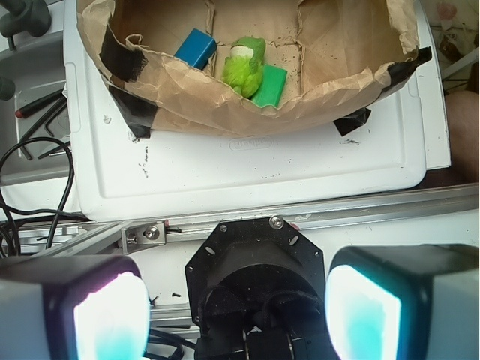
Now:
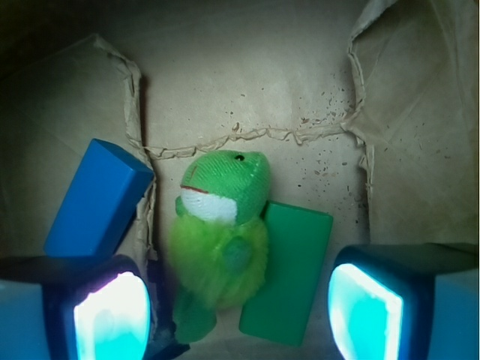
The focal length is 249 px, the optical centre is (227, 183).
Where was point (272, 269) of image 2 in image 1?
[262, 88]
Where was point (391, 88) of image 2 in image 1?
[313, 28]
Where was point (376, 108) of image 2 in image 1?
[307, 34]
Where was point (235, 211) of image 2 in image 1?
[253, 54]
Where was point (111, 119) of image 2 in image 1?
[197, 26]
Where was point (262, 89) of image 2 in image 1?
[264, 23]
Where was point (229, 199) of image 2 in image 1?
[251, 49]
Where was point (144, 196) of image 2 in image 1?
[211, 56]
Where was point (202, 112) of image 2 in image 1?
[238, 28]
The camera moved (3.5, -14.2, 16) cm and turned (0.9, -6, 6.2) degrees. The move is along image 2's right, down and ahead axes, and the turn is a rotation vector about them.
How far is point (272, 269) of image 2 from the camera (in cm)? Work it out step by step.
Same point in image 1: (262, 88)
Lens distortion: small
Without the rotation = (262, 88) rotated by (-0.9, 6, -6.2) degrees = (278, 86)
Shift in y = 86 - 269 = -183 px
Pixels from centre = 86 - 183 = -97 px
Depth = (focal length * move down - pixels from centre * move ahead) / shift = (249 * (-14.2) - (-97) * 16) / (-183) = (-3535.8 - (-1552)) / (-183) = -1983.8 / (-183) = 10.8 cm
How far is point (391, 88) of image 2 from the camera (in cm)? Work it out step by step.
Same point in image 1: (313, 28)
Lens distortion: too large to triangulate
Depth by eye ≈ 10.4 cm
